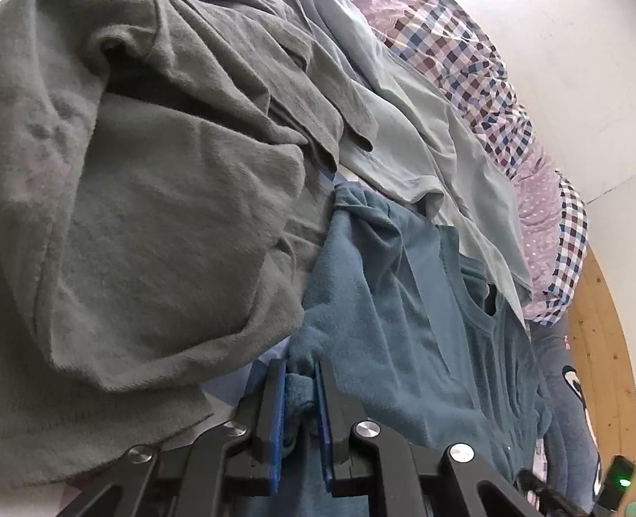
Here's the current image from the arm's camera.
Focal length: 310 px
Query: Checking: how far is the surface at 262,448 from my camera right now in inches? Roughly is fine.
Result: 3 inches
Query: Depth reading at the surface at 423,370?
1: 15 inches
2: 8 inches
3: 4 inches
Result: 2
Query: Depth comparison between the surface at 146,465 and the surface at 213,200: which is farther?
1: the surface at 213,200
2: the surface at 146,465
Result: 1
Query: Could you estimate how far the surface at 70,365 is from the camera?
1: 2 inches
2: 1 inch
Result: 1
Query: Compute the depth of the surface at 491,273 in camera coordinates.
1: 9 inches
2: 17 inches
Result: 2
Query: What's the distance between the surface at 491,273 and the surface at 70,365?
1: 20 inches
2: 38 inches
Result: 1
